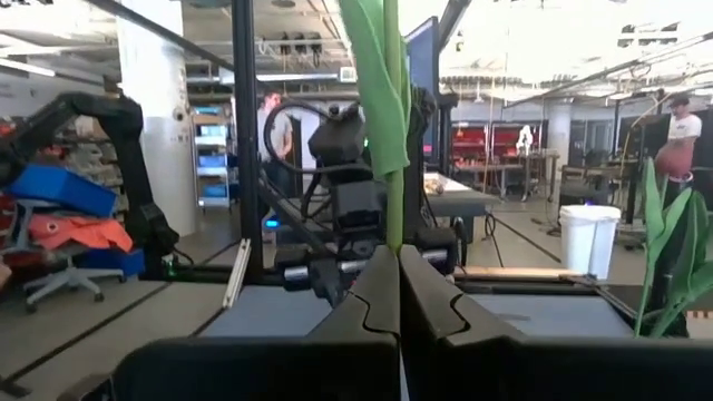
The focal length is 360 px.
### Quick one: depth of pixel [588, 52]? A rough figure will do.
453 centimeters

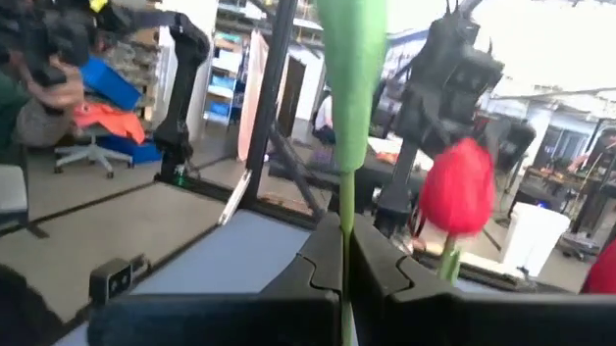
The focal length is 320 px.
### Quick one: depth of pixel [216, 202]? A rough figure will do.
86 centimeters

